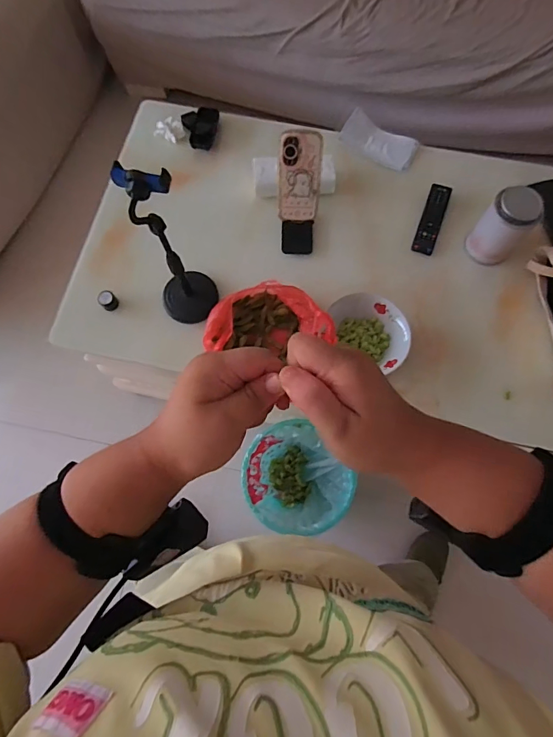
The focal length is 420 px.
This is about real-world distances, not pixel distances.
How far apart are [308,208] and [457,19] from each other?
0.876 m

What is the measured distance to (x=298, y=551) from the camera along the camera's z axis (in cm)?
39.8

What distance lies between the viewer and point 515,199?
0.766 meters

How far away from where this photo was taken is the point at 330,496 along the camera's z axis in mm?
1028

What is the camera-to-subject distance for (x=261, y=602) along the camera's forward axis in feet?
0.867

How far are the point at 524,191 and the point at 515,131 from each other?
2.501ft

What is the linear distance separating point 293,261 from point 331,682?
788 mm

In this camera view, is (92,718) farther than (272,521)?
No

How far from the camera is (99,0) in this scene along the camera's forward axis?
126.2 centimetres

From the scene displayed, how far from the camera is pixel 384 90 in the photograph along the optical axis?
4.265 ft

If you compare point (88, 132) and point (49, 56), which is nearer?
point (49, 56)

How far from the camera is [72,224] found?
5.243ft

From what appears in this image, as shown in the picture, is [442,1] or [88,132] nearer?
[442,1]

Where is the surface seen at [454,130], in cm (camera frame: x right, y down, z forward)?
(57.7, -77.2, 134.9)

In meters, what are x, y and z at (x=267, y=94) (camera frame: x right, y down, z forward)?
(-0.030, -0.922, 1.398)

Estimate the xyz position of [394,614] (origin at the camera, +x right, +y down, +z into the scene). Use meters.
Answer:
(0.067, 0.140, 0.237)

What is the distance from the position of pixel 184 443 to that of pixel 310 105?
1454mm

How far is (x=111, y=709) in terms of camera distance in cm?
18.5

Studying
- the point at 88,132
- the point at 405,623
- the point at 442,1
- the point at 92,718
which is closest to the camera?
the point at 92,718

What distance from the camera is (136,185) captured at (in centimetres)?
53.8

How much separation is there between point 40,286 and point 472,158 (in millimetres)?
1524

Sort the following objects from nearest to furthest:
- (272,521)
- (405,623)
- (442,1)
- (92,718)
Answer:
(92,718) → (405,623) → (272,521) → (442,1)

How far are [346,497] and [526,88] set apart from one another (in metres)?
1.284
